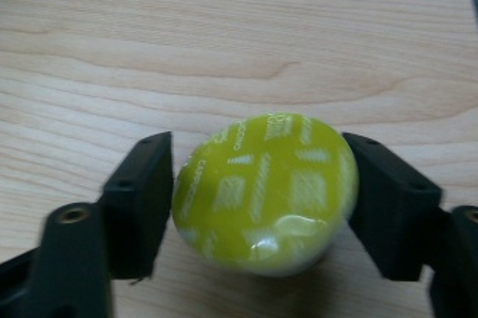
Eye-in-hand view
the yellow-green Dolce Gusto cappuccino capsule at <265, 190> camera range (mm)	77
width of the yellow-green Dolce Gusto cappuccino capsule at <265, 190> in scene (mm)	43
